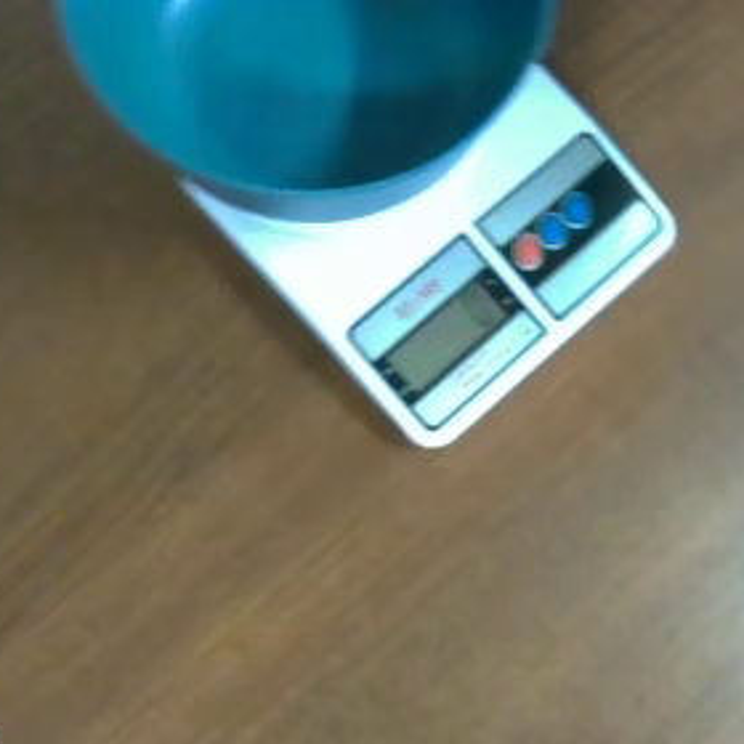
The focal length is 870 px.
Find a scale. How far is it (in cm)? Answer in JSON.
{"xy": [445, 288], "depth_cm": 36.3}
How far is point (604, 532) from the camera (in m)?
0.373
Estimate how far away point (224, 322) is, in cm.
37.6
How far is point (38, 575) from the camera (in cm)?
35.6
